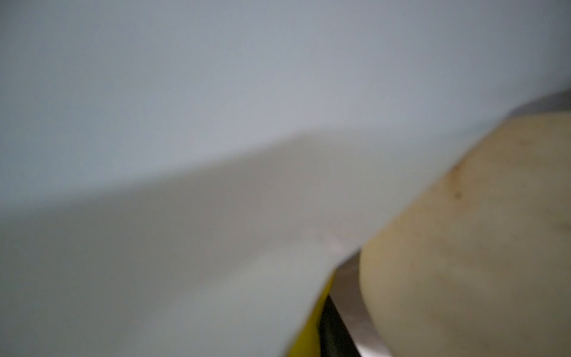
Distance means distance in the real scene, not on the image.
Work out how far the spot at (262, 316) is from the spot at (304, 310). Reply in plain English. -> About 1.9 cm, straight-line.
Work out how far the spot at (261, 301) is from the spot at (354, 273). Reply in plain English. -> About 5.1 cm, straight-line.
Work out how far the spot at (359, 258) is from the spot at (328, 292). Reply in plain English. -> About 2.3 cm, straight-line.
Could you estimate how far the spot at (274, 304) is from the camera? Reply in plain English. -> That's 9.4 cm.
Which object has the greater depth, the spot at (354, 273) or the spot at (262, 316)? Reply in plain English. -> The spot at (354, 273) is the more distant one.
depth from camera for the spot at (328, 292)
Reply in plain English. -> About 9.7 cm.
